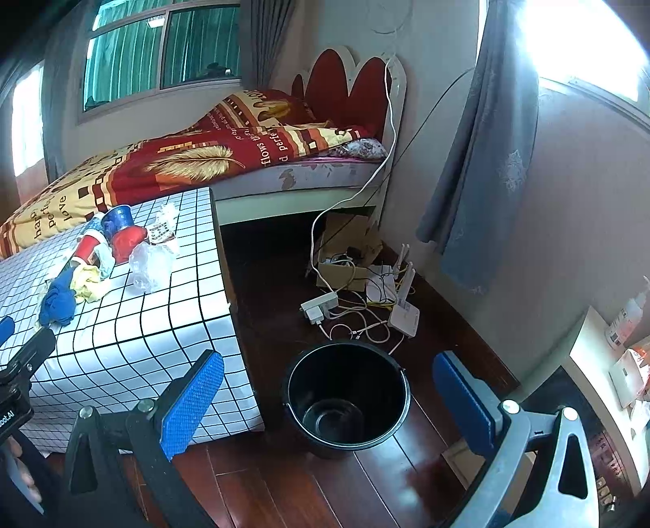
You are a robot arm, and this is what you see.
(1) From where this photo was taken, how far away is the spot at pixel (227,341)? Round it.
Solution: Roughly 13 inches.
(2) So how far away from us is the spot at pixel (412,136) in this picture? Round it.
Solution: Roughly 33 inches.
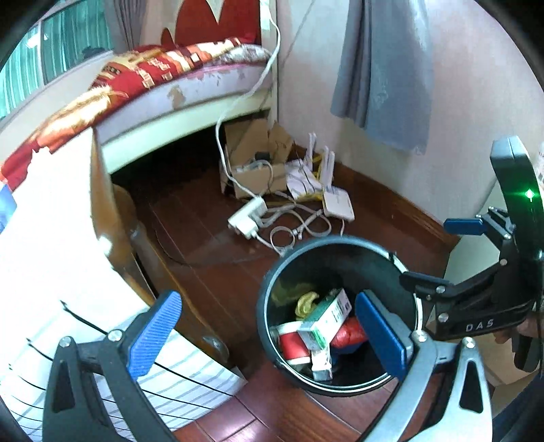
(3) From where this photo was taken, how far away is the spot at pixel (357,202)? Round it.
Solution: Roughly 29 inches.
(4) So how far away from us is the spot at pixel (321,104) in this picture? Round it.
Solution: Roughly 27 inches.
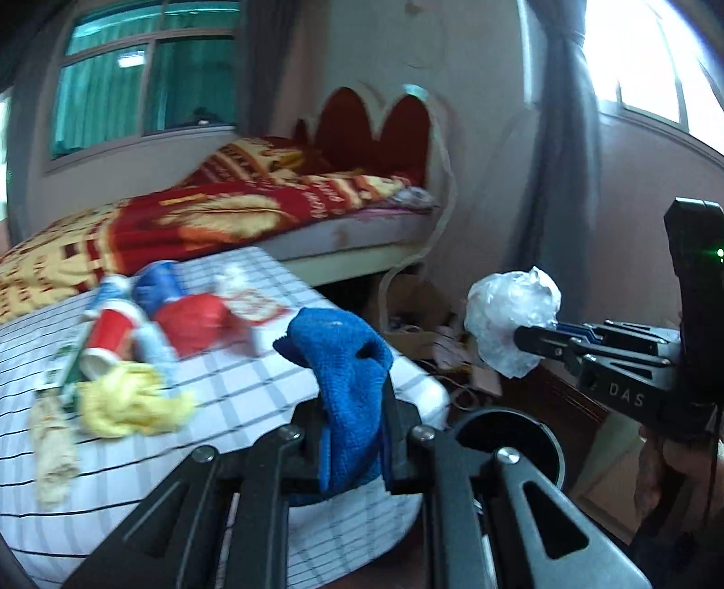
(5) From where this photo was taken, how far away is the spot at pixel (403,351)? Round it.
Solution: Roughly 36 inches.
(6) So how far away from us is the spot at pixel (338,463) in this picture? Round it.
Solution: Roughly 3 inches.
